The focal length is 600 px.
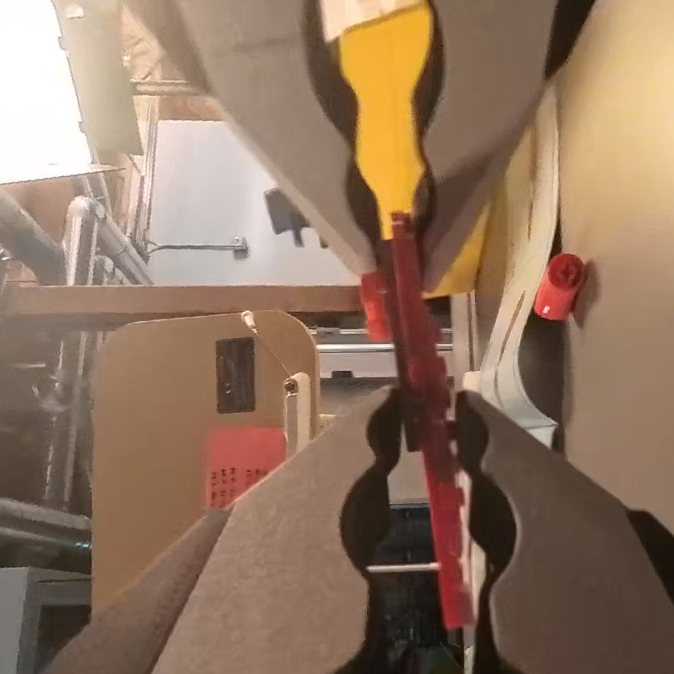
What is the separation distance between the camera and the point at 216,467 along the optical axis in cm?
57.1

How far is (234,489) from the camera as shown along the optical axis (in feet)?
1.83

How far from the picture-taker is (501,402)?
312 millimetres

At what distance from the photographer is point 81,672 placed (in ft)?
0.23

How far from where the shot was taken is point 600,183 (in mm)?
223

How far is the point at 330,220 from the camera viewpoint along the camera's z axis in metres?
0.14
